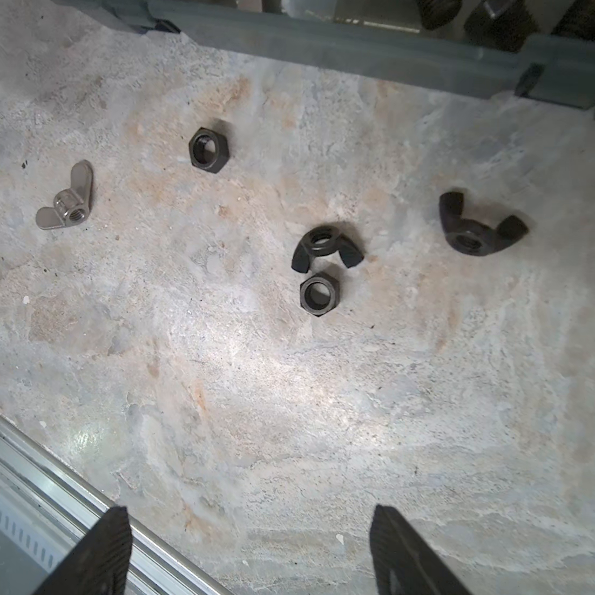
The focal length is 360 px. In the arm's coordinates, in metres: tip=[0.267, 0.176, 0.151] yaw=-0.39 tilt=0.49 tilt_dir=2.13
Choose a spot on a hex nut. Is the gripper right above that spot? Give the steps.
Hex nut: at (210, 157)
Where the gripper would land: (337, 366)
Offset right in the image ≈ -0.079 m
Offset up in the image ≈ 0.117 m
Image right, in the arm's axes = (cos(yaw), sin(yaw)) = (cos(-0.39), sin(-0.39)) = (0.925, -0.380)
Image up, in the arm's axes = (-sin(yaw), cos(yaw)) = (0.380, 0.925)
Move = offset right · image right + offset up · image up = -0.079 · (0.925, -0.380) + 0.117 · (0.380, 0.925) = (-0.029, 0.138) m
Target = tip + move = (0.267, 0.176) + (-0.029, 0.138) = (0.238, 0.314) m
Length of the move = √((-0.029)² + 0.138²) = 0.141 m
Lined up (within 0.02 m)? 0.141 ≥ 0.02, so no
